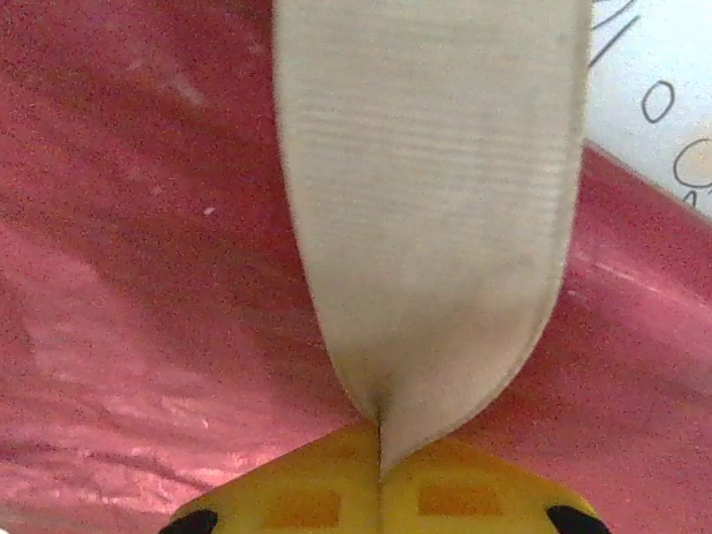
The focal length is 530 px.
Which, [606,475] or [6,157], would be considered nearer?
[6,157]

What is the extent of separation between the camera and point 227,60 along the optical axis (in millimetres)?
78

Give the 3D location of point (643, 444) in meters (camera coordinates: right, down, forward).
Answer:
(0.061, 0.037, 0.109)

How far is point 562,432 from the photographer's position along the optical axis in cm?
10.9

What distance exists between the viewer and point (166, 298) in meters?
0.107

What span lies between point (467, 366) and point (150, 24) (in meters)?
0.069

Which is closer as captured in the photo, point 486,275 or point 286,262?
point 486,275

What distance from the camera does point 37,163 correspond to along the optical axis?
3.72 inches

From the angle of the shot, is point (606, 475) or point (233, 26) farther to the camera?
point (606, 475)

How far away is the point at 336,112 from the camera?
2.72 inches

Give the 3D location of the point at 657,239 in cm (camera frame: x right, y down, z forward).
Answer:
(5.0, -0.5, 8.5)

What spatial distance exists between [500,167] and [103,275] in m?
0.081

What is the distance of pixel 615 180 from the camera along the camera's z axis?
8.1cm

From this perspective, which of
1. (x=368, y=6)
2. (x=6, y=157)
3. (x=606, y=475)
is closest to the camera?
(x=368, y=6)

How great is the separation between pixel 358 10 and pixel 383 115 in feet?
0.043

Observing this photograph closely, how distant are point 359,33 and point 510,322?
0.146 feet

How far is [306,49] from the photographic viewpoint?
0.066m

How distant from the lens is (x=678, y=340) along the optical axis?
9.4 cm

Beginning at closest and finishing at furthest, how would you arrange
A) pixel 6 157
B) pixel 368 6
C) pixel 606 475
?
pixel 368 6 < pixel 6 157 < pixel 606 475

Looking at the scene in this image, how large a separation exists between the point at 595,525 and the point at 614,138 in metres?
0.056

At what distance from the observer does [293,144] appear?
72 mm

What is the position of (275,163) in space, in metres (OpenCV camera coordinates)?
(-0.013, -0.017, 0.085)
